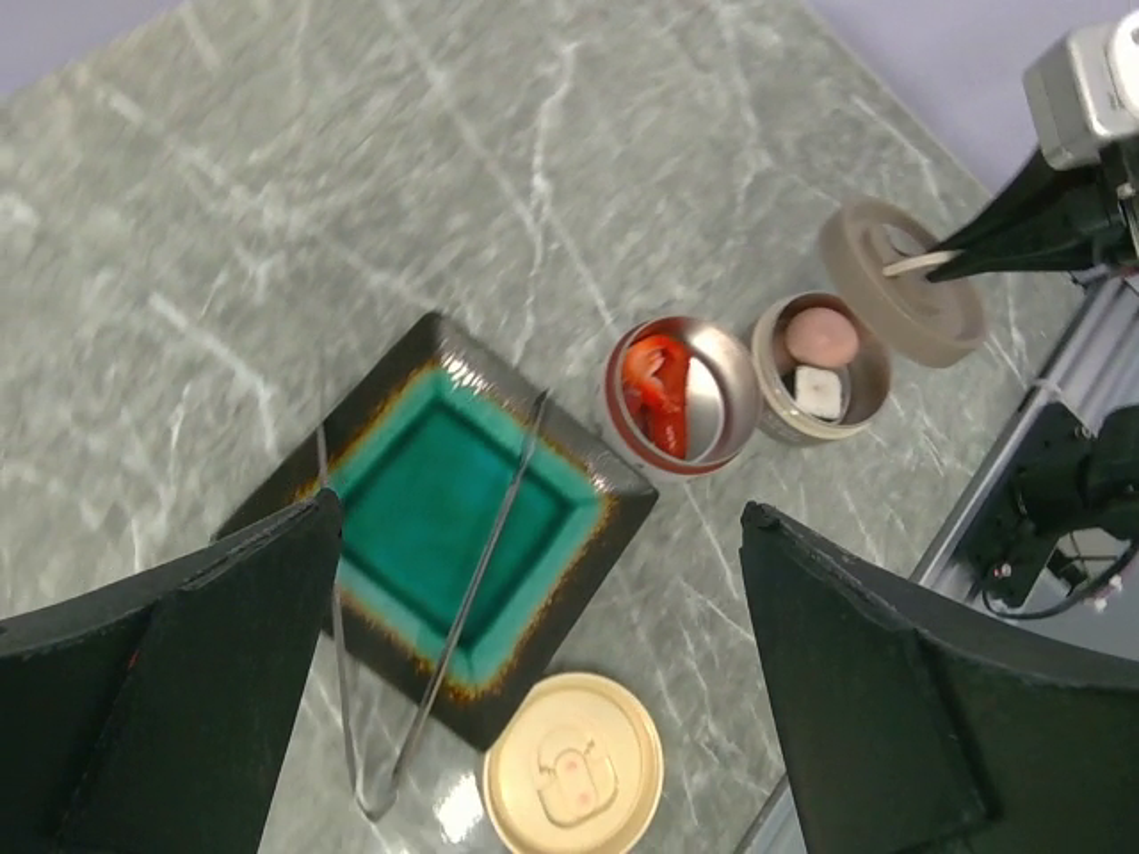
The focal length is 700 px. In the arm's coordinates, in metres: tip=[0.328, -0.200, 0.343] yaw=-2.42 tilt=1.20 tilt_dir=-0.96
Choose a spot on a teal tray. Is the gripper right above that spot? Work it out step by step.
Teal tray: pixel (429, 435)
Going straight down, the gripper lands at: (429, 604)
Error right in the picture: about -0.008 m
Error up in the picture: about 0.109 m
Picture right, in the arm's axes = (cos(yaw), sin(yaw)) = (cos(-2.42), sin(-2.42)) = (-0.751, -0.661)
Picture up, in the arm's axes = (-sin(yaw), cos(yaw)) = (0.661, -0.751)
Move = error right * picture right + error up * picture up = -0.008 * (-0.751, -0.661) + 0.109 * (0.661, -0.751) = (0.078, -0.077) m
Target = tip + move = (0.328, -0.200) + (0.078, -0.077) = (0.406, -0.277) m
Distance to move = sqrt(0.078^2 + (-0.077)^2) = 0.110 m
Lined up (within 0.02 m)? 0.110 >= 0.02, so no
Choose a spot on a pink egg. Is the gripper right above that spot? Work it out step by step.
Pink egg: pixel (821, 337)
Going straight down, the gripper lands at: (429, 604)
Error right in the picture: about 0.281 m
Error up in the picture: about 0.204 m
Picture right, in the arm's axes = (cos(yaw), sin(yaw)) = (cos(-2.42), sin(-2.42)) = (-0.751, -0.661)
Picture up, in the arm's axes = (-sin(yaw), cos(yaw)) = (0.661, -0.751)
Move = error right * picture right + error up * picture up = 0.281 * (-0.751, -0.661) + 0.204 * (0.661, -0.751) = (-0.076, -0.339) m
Target = tip + move = (0.328, -0.200) + (-0.076, -0.339) = (0.252, -0.539) m
Distance to move = sqrt((-0.076)^2 + (-0.339)^2) = 0.347 m
Lined up (within 0.02 m)? 0.347 >= 0.02, so no
